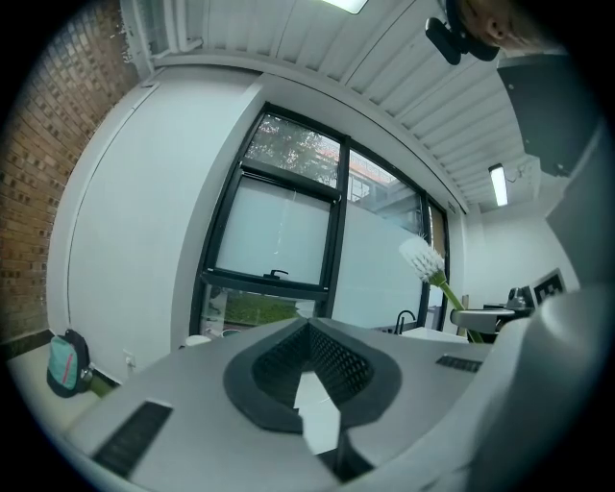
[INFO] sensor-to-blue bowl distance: not visible
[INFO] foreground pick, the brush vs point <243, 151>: the brush
